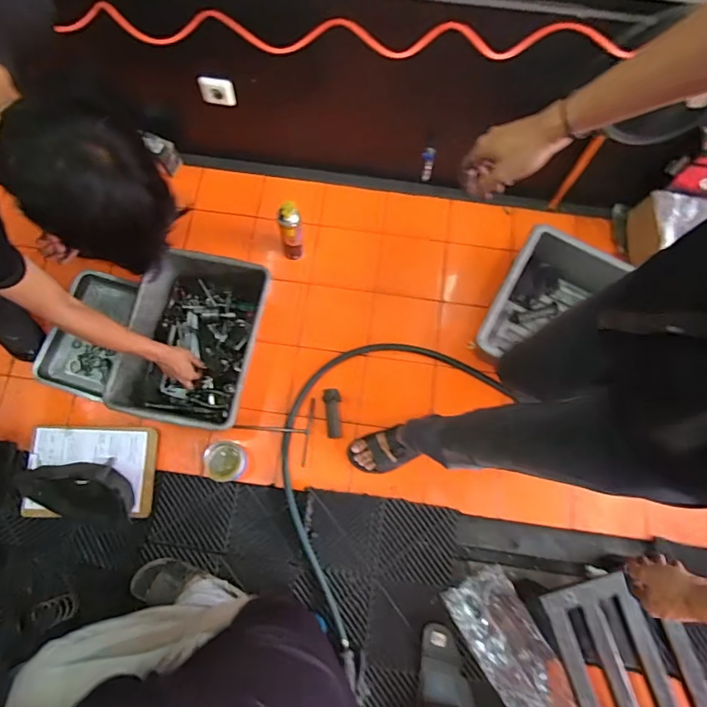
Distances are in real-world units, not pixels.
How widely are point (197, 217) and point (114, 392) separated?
55.6 centimetres

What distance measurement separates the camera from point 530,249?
1268 millimetres

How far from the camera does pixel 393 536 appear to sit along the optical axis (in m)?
1.216

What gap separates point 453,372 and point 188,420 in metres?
0.713

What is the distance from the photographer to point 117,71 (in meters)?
1.129

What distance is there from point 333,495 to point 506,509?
45.8cm

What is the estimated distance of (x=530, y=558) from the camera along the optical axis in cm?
121.6

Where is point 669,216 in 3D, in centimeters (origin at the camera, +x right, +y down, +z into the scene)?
(80.4, -34.7, 122.7)

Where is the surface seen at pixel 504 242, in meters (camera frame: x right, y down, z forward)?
(0.456, -0.334, 1.449)

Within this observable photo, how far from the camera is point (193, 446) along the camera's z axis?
50.20 inches

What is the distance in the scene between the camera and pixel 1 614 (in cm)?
110.6

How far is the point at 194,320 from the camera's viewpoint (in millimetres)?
1325

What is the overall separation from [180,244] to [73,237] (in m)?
0.747

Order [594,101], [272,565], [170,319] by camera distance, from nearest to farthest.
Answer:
[594,101] → [272,565] → [170,319]

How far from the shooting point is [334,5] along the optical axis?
992 millimetres

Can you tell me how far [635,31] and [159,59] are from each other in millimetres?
1022

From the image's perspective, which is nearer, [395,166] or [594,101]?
[594,101]

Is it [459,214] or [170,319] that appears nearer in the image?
[170,319]

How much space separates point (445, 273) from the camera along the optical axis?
1.436m

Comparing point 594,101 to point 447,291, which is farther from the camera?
point 447,291

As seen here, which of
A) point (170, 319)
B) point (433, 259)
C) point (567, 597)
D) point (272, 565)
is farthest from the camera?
point (433, 259)

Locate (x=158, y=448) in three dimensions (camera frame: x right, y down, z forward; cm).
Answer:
(-52.2, 25.5, 126.4)

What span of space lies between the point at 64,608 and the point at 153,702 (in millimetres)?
626
